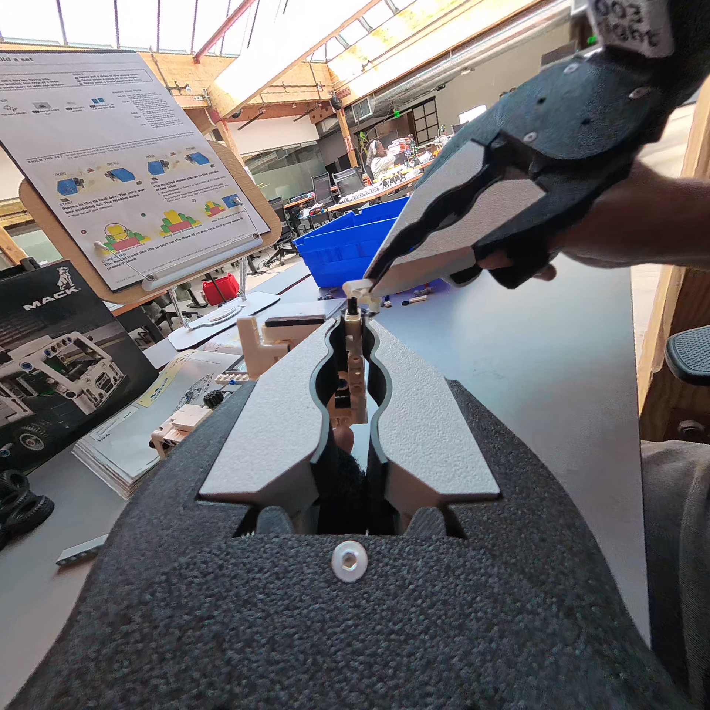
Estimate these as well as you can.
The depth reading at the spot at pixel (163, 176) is 52.3 centimetres.
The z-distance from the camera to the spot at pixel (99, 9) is 434.4 centimetres.
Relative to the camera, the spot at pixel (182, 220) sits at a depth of 51.6 centimetres.
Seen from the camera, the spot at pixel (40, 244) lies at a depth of 437.9 centimetres.
